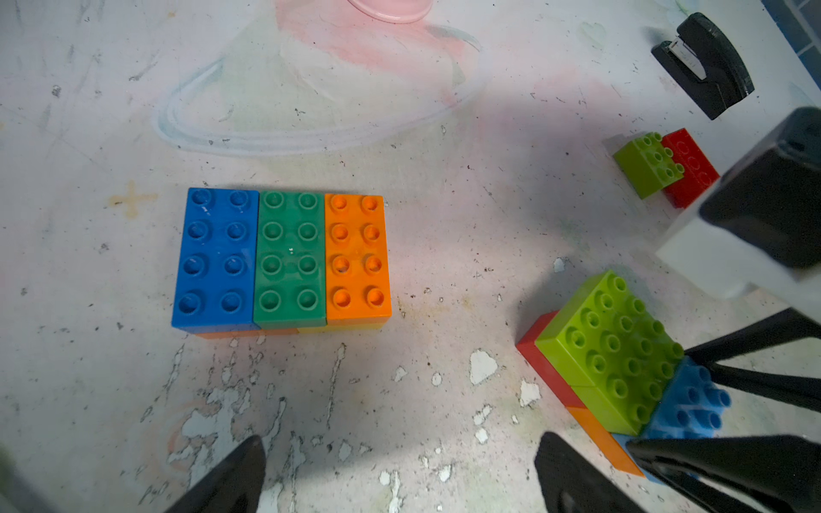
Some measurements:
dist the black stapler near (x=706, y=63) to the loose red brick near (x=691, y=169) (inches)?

Looks like 6 inches.

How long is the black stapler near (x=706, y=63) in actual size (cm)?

10 centimeters end to end.

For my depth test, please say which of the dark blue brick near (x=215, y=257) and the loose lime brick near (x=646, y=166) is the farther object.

The loose lime brick, by depth.

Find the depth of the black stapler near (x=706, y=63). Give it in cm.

Around 30 centimeters.

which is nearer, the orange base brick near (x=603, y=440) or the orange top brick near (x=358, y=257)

the orange top brick

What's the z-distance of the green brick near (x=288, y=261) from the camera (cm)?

Maybe 14 centimeters.

